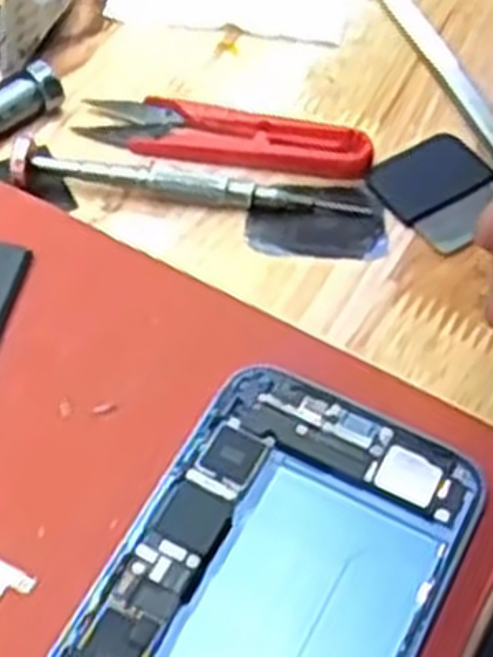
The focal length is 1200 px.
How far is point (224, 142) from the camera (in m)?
0.410
